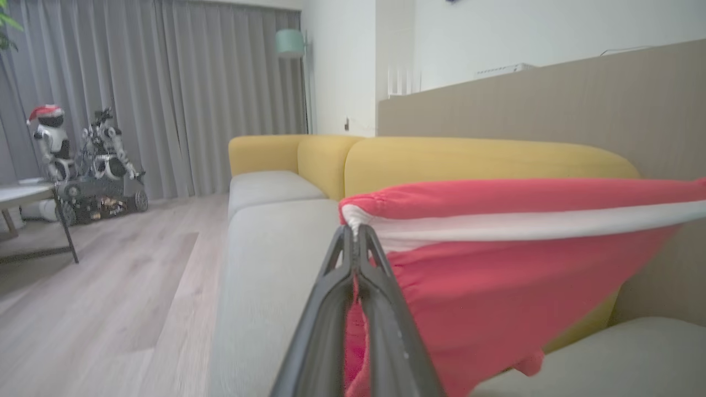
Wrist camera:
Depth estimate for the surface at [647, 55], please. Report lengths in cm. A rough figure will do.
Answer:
54 cm
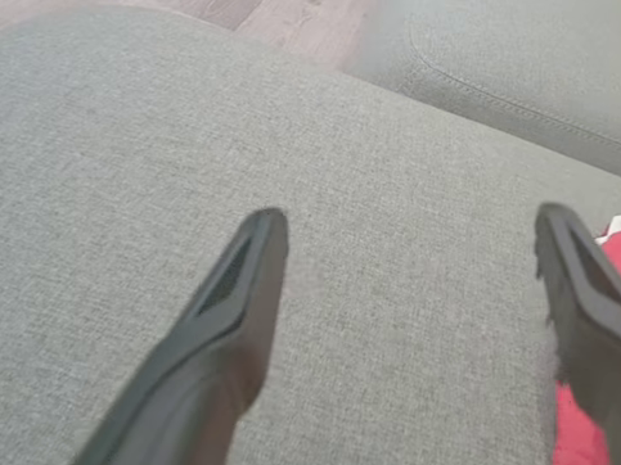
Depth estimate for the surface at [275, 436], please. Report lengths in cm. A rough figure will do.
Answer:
21 cm
